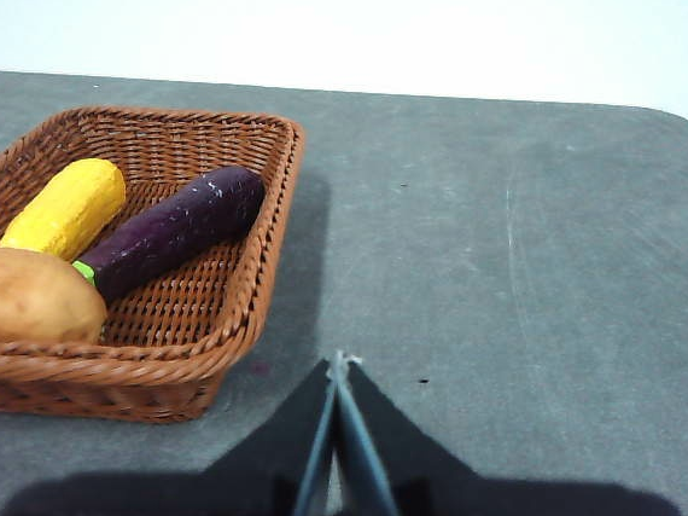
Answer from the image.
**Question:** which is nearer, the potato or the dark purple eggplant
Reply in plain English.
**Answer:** That's the potato.

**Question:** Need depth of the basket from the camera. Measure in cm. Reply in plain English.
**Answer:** Depth: 29.9 cm.

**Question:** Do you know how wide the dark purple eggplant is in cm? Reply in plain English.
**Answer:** Something like 3.8 cm.

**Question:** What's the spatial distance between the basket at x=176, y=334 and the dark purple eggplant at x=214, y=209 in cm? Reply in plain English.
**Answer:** Close to 8.9 cm.

